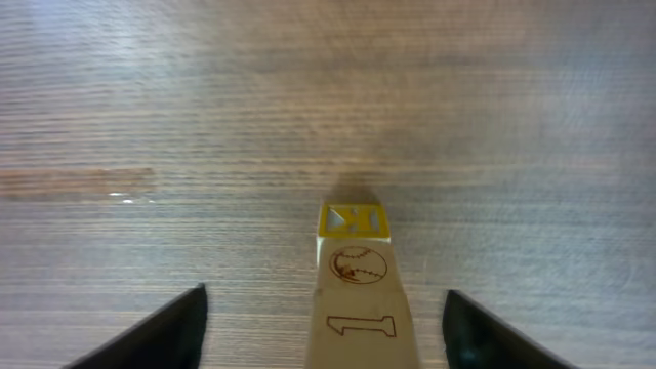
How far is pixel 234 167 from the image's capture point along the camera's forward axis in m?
0.156

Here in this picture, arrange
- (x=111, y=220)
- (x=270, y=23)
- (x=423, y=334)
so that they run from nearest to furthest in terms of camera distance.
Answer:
1. (x=270, y=23)
2. (x=111, y=220)
3. (x=423, y=334)

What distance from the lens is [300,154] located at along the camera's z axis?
5.99 inches

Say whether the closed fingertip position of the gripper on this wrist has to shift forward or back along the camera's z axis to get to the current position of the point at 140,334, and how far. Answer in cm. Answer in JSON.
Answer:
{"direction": "back", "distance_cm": 2.9}

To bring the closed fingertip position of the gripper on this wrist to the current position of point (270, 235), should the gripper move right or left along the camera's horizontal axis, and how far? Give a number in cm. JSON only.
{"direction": "left", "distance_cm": 2.8}

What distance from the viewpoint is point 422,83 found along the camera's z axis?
13.7cm

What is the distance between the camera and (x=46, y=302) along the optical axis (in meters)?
0.199

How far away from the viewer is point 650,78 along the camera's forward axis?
0.132 meters

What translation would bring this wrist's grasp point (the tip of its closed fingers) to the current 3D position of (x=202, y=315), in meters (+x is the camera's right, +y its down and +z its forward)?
(-0.034, 0.002, -0.003)

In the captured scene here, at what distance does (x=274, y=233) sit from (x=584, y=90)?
0.151 meters

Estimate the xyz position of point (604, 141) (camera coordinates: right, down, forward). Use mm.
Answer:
(121, -18, 143)

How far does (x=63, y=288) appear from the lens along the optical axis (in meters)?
0.194

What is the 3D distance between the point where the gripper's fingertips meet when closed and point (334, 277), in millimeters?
17

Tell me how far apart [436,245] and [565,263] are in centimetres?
6.8

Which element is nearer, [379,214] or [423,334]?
[379,214]

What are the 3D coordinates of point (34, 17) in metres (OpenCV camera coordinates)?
(-0.118, -0.067, 0.134)

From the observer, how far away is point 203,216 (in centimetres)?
16.8

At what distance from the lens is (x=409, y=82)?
137 mm

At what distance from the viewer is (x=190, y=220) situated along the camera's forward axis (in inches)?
6.68

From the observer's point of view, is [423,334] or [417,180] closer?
[417,180]

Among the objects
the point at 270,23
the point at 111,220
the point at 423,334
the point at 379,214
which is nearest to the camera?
the point at 270,23

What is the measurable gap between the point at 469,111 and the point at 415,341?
0.318 feet

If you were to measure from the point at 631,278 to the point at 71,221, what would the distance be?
0.966 feet

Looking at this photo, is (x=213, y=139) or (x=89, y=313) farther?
(x=89, y=313)

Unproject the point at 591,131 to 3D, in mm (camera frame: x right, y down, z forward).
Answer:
(115, -22, 141)

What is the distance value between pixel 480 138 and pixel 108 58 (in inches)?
6.41

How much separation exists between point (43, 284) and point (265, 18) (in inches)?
7.81
